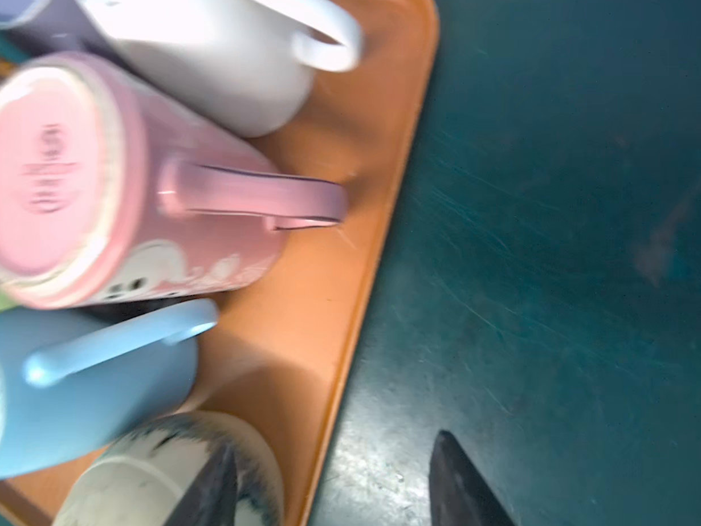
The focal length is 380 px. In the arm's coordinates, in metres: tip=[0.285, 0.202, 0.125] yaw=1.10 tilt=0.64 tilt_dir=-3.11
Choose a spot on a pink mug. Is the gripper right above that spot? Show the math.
Pink mug: at (125, 204)
Going straight down, the gripper lands at: (389, 373)
Gap right in the picture ≈ -0.065 m
Gap up in the picture ≈ 0.067 m
Picture right, in the arm's axes = (cos(yaw), sin(yaw)) = (cos(1.10), sin(1.10)) = (0.454, 0.891)
Picture up, in the arm's axes = (-sin(yaw), cos(yaw)) = (-0.891, 0.454)
Move = gap right * picture right + gap up * picture up = -0.065 * (0.454, 0.891) + 0.067 * (-0.891, 0.454) = (-0.089, -0.027) m
New position = tip + move = (0.285, 0.202) + (-0.089, -0.027) = (0.196, 0.175) m
Length of the move = sqrt((-0.089)^2 + (-0.027)^2) = 0.093 m
Lined up (within 0.02 m)? 0.093 >= 0.02, so no
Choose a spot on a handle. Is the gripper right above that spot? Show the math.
Handle: at (182, 320)
Going straight down, the gripper lands at: (389, 373)
Gap right in the picture ≈ -0.097 m
Gap up in the picture ≈ 0.026 m
Picture right, in the arm's axes = (cos(yaw), sin(yaw)) = (cos(1.10), sin(1.10)) = (0.454, 0.891)
Picture up, in the arm's axes = (-sin(yaw), cos(yaw)) = (-0.891, 0.454)
Move = gap right * picture right + gap up * picture up = -0.097 * (0.454, 0.891) + 0.026 * (-0.891, 0.454) = (-0.067, -0.075) m
New position = tip + move = (0.285, 0.202) + (-0.067, -0.075) = (0.218, 0.127) m
Length of the move = sqrt((-0.067)^2 + (-0.075)^2) = 0.101 m
Lined up (within 0.02 m)? 0.101 >= 0.02, so no
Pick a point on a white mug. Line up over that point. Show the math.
White mug: at (197, 13)
Going straight down, the gripper lands at: (389, 373)
Gap right in the picture ≈ -0.062 m
Gap up in the picture ≈ 0.144 m
Picture right, in the arm's axes = (cos(yaw), sin(yaw)) = (cos(1.10), sin(1.10)) = (0.454, 0.891)
Picture up, in the arm's axes = (-sin(yaw), cos(yaw)) = (-0.891, 0.454)
Move = gap right * picture right + gap up * picture up = -0.062 * (0.454, 0.891) + 0.144 * (-0.891, 0.454) = (-0.156, 0.010) m
New position = tip + move = (0.285, 0.202) + (-0.156, 0.010) = (0.129, 0.212) m
Length of the move = sqrt((-0.156)^2 + 0.010^2) = 0.156 m
Lined up already (within 0.02 m)? 0.156 >= 0.02, so no
